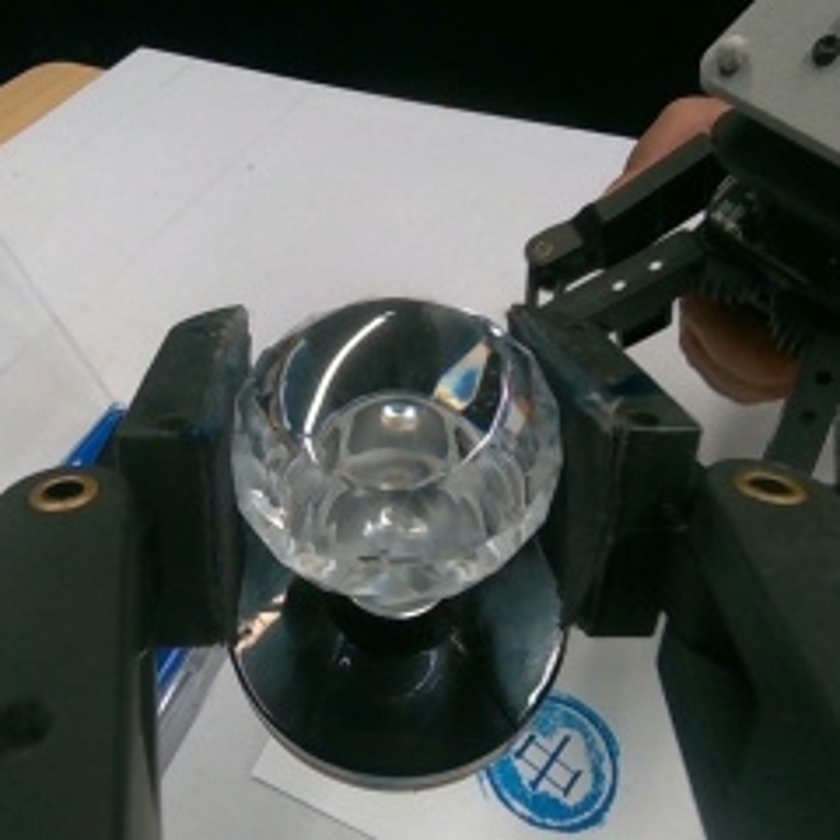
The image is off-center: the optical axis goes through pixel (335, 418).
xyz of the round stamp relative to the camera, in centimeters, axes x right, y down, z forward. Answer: [6.5, 10.8, 22.6]
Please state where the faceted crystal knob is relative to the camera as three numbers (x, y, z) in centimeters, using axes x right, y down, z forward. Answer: [0.7, 0.2, 9.2]
